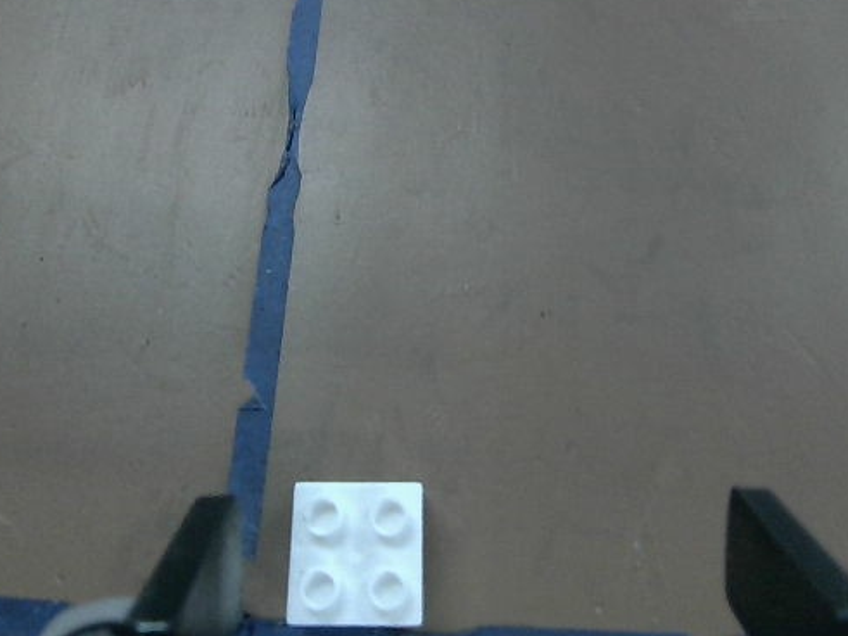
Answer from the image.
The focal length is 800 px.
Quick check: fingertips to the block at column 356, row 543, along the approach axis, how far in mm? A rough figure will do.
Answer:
31mm.
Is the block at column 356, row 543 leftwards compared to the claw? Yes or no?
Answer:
Yes.
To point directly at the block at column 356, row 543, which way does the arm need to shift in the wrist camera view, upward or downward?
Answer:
Down.
